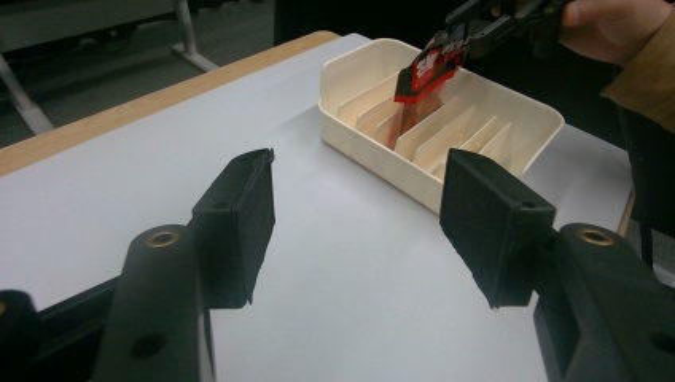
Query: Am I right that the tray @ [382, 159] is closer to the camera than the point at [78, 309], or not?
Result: No.
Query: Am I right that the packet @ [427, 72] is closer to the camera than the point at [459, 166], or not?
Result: No.
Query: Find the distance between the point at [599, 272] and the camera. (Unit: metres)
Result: About 0.062 metres.
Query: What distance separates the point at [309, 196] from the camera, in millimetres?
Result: About 366 millimetres.
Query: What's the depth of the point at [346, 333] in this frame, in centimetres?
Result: About 27.1 centimetres.
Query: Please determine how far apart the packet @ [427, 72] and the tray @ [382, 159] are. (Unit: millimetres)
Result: About 96 millimetres.
